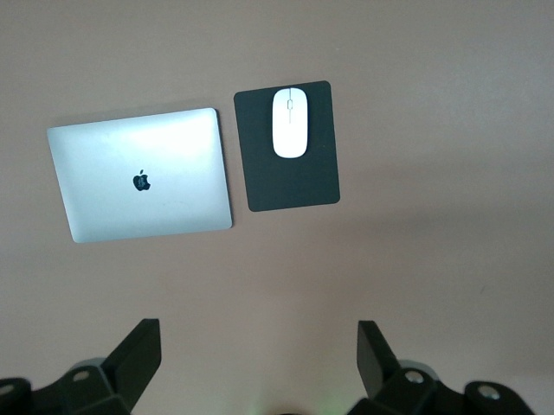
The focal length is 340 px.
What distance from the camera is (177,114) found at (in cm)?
56.9

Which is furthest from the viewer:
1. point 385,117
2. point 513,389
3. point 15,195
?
point 513,389

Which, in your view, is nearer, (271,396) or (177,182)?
(177,182)

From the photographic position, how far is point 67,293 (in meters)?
0.654

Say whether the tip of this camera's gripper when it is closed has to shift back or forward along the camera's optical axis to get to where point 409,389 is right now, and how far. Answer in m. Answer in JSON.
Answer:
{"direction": "back", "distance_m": 0.065}

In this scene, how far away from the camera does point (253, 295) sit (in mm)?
641

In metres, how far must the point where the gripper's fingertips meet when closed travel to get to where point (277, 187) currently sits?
0.445

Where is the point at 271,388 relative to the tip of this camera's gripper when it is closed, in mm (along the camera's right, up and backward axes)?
(-7, -301, -518)

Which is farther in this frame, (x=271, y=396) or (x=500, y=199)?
(x=271, y=396)

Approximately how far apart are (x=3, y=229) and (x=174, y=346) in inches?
15.54

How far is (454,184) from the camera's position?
0.584m

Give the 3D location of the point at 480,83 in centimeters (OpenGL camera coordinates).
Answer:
(33.2, 21.1, -54.9)

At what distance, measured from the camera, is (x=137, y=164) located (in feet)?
1.932

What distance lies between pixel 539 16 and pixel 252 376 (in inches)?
31.78

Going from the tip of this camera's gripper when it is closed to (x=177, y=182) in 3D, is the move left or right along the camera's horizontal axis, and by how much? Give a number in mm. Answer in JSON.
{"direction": "left", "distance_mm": 169}

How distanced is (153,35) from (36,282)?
1.698 ft

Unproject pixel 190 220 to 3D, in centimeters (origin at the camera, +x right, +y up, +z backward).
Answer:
(-16.2, -1.6, -60.7)

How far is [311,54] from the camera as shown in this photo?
0.550m

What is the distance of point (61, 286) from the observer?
65.1 centimetres

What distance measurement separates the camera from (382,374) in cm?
11.5

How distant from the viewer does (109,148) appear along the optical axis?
586mm

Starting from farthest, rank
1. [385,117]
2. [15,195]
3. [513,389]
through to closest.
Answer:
[513,389] > [15,195] > [385,117]

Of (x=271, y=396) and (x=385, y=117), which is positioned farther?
(x=271, y=396)

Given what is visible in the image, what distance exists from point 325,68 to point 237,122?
0.564 feet

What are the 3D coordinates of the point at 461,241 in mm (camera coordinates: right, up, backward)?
(330, -55, -604)

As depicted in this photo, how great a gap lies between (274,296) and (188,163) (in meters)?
0.292

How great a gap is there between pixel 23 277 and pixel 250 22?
25.17 inches
